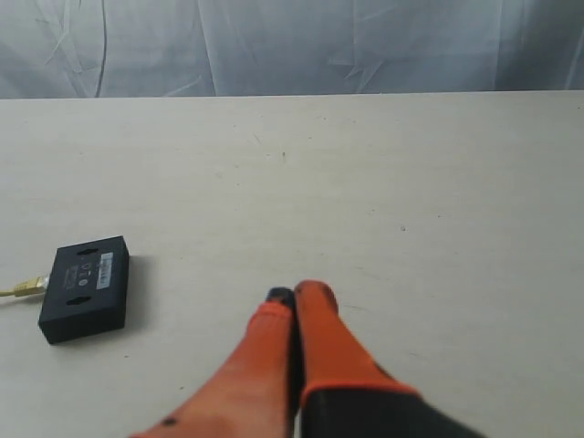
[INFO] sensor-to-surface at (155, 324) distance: 0.339 m
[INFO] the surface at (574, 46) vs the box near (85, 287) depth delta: 0.356 m
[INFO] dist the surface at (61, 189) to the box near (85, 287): 0.212 m
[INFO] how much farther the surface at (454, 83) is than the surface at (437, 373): 0.464 m
